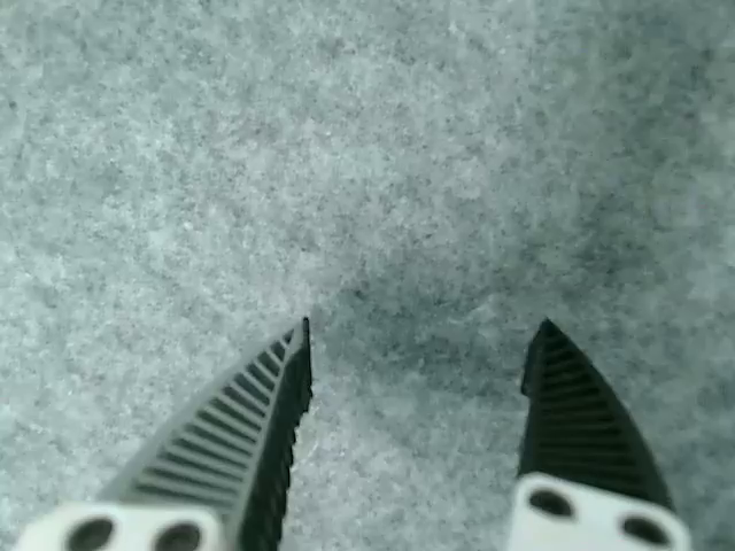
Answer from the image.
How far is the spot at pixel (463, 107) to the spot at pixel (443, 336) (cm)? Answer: 5.7 centimeters
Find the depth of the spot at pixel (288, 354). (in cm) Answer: 11.2 centimeters
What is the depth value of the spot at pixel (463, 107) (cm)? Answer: 12.5 centimeters
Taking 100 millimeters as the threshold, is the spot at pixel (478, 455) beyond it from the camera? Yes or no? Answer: yes
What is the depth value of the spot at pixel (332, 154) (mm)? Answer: 129 millimeters
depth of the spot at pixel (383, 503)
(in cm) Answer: 14.1 centimeters
